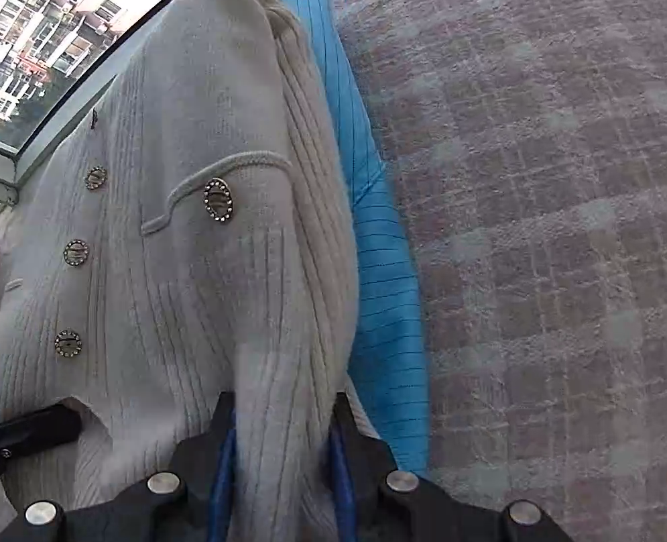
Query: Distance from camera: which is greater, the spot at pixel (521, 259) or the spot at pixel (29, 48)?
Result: It would be the spot at pixel (29, 48).
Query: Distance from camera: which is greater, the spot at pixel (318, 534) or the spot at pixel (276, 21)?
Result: It would be the spot at pixel (276, 21).
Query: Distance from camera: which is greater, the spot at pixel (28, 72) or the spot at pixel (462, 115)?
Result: It would be the spot at pixel (28, 72).
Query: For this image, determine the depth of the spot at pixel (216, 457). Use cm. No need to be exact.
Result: Its depth is about 8 cm.
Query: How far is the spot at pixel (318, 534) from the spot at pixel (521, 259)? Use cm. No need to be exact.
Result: Around 9 cm.
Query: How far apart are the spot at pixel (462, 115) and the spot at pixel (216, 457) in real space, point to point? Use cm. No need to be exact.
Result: 13 cm
